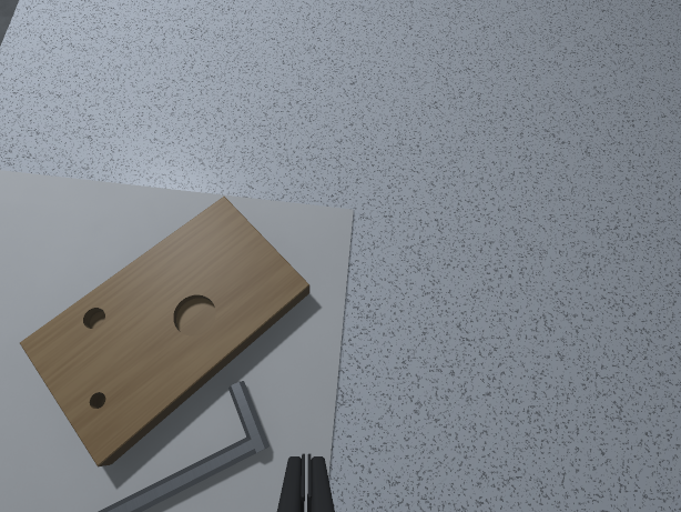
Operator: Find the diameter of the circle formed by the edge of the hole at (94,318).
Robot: 0.4 in
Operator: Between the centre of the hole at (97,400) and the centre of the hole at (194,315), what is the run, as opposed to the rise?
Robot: 2.2 in
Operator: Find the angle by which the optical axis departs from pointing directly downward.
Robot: 24 deg
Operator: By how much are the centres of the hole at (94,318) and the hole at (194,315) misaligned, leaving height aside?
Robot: 1.9 in
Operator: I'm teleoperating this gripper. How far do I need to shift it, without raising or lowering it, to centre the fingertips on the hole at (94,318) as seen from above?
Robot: 4.8 in
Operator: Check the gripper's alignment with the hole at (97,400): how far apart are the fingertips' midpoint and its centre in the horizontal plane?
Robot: 3.9 in
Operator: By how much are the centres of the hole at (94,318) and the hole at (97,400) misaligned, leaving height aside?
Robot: 1.6 in
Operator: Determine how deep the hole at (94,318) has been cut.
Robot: 0.3 in
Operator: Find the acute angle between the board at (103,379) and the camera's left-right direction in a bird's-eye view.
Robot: 44 deg
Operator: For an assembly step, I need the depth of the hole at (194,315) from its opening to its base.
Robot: 0.2 in
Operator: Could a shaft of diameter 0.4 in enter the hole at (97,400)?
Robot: nope
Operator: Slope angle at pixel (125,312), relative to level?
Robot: 0 deg
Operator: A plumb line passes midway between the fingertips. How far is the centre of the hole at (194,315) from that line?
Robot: 3.4 in
